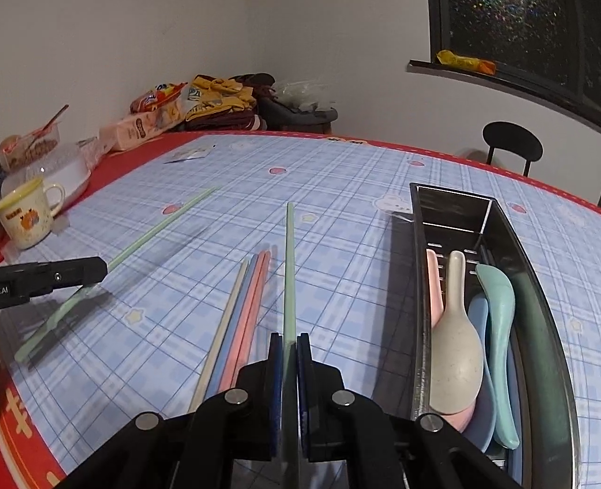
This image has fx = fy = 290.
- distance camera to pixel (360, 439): 0.058 m
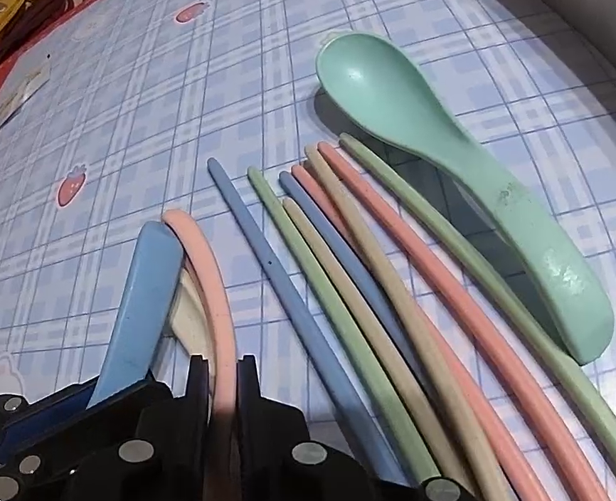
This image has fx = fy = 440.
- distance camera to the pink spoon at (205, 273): 0.150 m
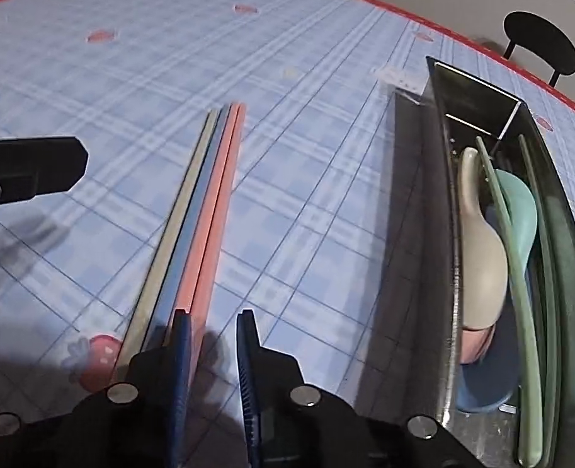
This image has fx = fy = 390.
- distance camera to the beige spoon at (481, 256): 0.160 m
